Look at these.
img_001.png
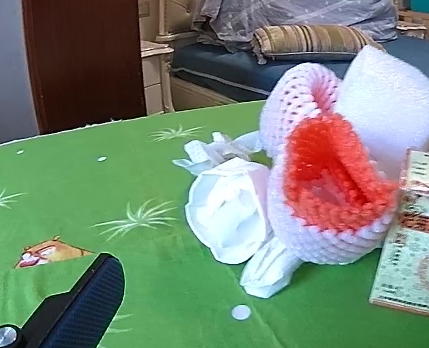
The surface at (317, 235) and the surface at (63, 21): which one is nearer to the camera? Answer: the surface at (317, 235)
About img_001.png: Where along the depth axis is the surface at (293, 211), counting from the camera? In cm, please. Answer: about 18.5 centimeters
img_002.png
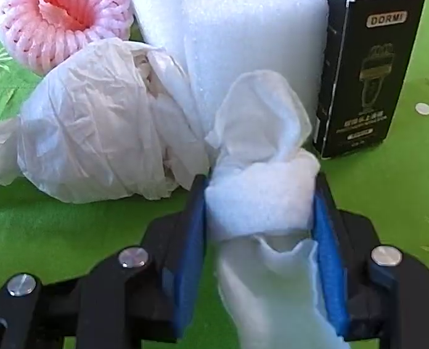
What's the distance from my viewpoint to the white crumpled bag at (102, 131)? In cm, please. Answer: about 14.2 centimeters
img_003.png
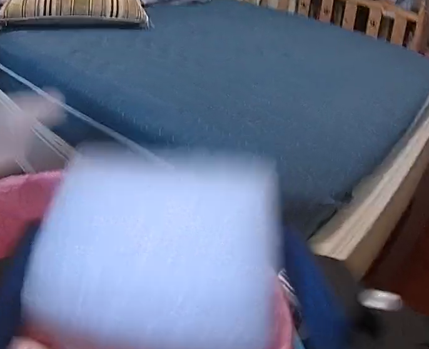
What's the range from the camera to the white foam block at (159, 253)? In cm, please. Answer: about 8.7 centimeters
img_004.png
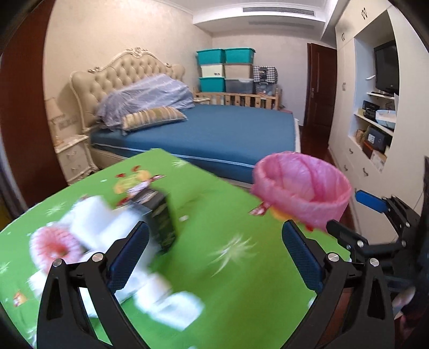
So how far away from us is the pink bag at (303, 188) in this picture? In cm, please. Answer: about 42.9 centimeters
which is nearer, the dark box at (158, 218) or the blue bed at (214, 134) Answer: the dark box
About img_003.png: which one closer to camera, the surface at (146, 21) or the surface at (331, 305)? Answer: the surface at (331, 305)
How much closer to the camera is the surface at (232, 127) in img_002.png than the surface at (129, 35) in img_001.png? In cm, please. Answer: 71.1 centimeters
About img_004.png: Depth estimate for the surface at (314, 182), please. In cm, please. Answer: about 40.9 centimeters
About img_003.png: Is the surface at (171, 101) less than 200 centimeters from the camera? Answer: yes
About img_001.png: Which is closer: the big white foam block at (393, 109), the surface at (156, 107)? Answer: the big white foam block at (393, 109)
